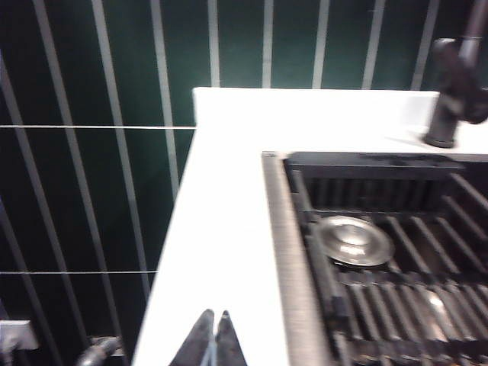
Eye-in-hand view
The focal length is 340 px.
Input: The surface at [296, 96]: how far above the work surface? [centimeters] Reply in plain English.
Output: Its height is 5 cm.
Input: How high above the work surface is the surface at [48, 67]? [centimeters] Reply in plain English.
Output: Its height is 8 cm.
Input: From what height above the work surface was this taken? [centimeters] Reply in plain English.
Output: It's 18 cm up.
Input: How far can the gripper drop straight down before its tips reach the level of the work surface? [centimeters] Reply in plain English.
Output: The tips are 10 cm up.
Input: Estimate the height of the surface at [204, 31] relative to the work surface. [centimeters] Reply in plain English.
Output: It's 13 cm up.
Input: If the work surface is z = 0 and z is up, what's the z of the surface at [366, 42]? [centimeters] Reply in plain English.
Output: Its height is 12 cm.
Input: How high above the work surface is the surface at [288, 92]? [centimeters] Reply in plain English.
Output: It's 5 cm up.
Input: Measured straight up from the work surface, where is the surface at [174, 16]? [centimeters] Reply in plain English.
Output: Its height is 15 cm.
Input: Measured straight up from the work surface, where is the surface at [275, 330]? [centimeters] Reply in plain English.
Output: It's 0 cm up.
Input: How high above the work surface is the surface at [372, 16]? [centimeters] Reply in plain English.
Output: Its height is 16 cm.
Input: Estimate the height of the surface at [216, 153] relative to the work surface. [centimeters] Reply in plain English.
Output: Its height is 0 cm.
